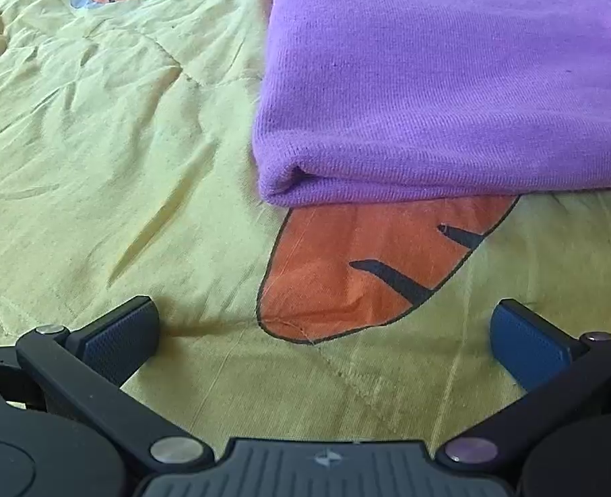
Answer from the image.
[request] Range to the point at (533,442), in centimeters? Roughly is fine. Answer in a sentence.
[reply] In camera coordinates, the point at (533,442) has a depth of 6 cm.
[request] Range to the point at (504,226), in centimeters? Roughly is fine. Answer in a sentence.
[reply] In camera coordinates, the point at (504,226) has a depth of 17 cm.
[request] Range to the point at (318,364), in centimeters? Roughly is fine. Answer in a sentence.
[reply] In camera coordinates, the point at (318,364) has a depth of 14 cm.
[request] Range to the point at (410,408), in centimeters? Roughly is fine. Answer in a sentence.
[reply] In camera coordinates, the point at (410,408) has a depth of 13 cm.
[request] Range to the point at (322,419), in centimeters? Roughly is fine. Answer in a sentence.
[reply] In camera coordinates, the point at (322,419) has a depth of 13 cm.
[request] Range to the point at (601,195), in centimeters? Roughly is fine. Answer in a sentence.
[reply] In camera coordinates, the point at (601,195) has a depth of 18 cm.
